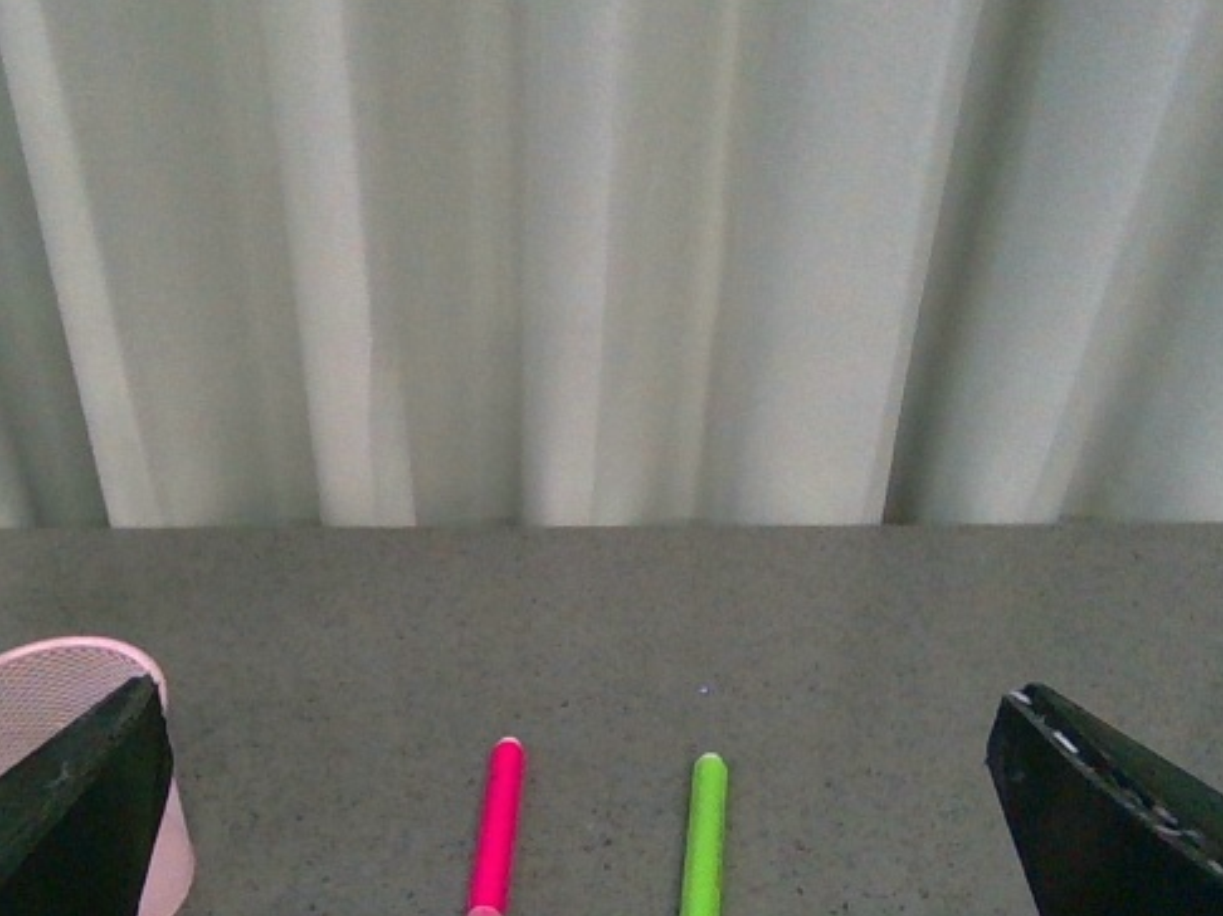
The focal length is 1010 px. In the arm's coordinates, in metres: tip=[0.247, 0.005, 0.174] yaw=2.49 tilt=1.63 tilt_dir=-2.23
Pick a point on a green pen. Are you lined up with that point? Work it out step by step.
Green pen: at (708, 814)
Going straight down, the gripper lands: below the image
Offset right in the image ≈ 0.085 m
Offset up in the image ≈ 0.247 m
Image right, in the arm's axes = (cos(yaw), sin(yaw)) = (cos(2.49), sin(2.49)) = (-0.795, 0.606)
Image up, in the arm's axes = (-sin(yaw), cos(yaw)) = (-0.606, -0.795)
Move = offset right × image right + offset up × image up = 0.085 × (-0.795, 0.606) + 0.247 × (-0.606, -0.795) = (-0.217, -0.145) m
New position = tip + move = (0.247, 0.005) + (-0.217, -0.145) = (0.030, -0.140) m
Distance to move = √((-0.217)² + (-0.145)²) = 0.261 m
Lined up (within 0.02 m)? 0.261 ≥ 0.02, so no
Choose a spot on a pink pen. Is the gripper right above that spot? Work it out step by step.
Pink pen: at (499, 816)
Going straight down, the gripper lands: below the image
Offset right in the image ≈ -0.008 m
Offset up in the image ≈ 0.246 m
Image right, in the arm's axes = (cos(yaw), sin(yaw)) = (cos(2.49), sin(2.49)) = (-0.795, 0.606)
Image up, in the arm's axes = (-sin(yaw), cos(yaw)) = (-0.606, -0.795)
Move = offset right × image right + offset up × image up = -0.008 × (-0.795, 0.606) + 0.246 × (-0.606, -0.795) = (-0.143, -0.200) m
New position = tip + move = (0.247, 0.005) + (-0.143, -0.200) = (0.104, -0.195) m
Distance to move = √((-0.143)² + (-0.200)²) = 0.246 m
Lined up (within 0.02 m)? 0.246 ≥ 0.02, so no
